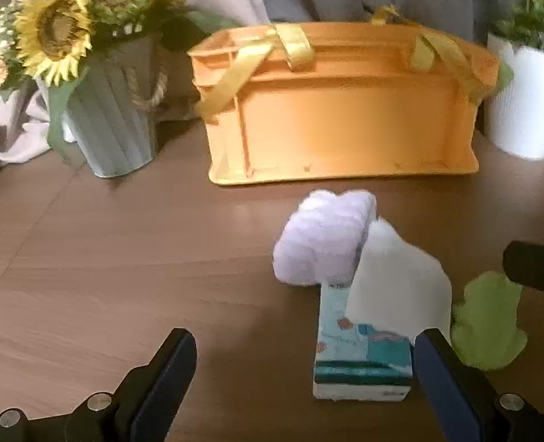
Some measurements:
The photo places point (273, 414) at a depth of 17.1 centimeters.
In camera coordinates, point (379, 437) has a depth of 15.2 centimeters.
Seen from the camera, point (50, 283) lies at a depth of 27.1 centimeters.
Measured from the camera, the farther of point (179, 101) and point (406, 30) is point (179, 101).
The depth of point (467, 167) is 32.6 centimeters.
